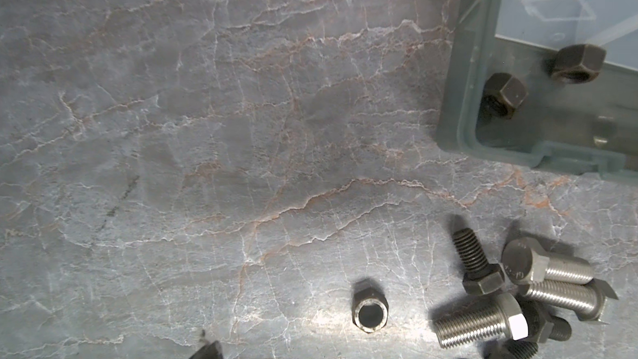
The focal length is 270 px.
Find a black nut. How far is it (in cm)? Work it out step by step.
Position in the image: (579, 62)
Edges: (573, 83), (583, 44)
Apparent size = √((583 − 573)² + (83 − 44)²) = 40 px
True size ≈ 2.0 cm
Distance = focal length × true size ÷ apparent size = 270 × 2.0 ÷ 40 = 13.5 cm
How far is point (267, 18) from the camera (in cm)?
14.3
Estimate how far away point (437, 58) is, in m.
0.151
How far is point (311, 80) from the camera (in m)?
0.148
